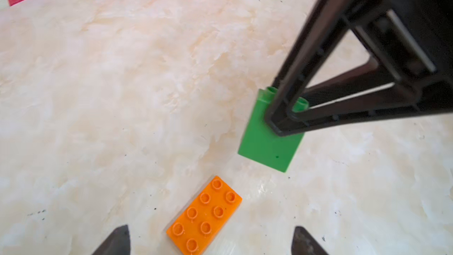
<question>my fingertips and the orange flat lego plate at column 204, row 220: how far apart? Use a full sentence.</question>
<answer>The gap between the jaw tips and the orange flat lego plate at column 204, row 220 is about 11.6 cm.</answer>
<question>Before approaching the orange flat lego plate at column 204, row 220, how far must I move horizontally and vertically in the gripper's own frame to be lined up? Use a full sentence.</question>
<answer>The in-plane displacement from the gripper axis to the orange flat lego plate at column 204, row 220 amounts to 0.5 cm left and 8.7 cm down.</answer>
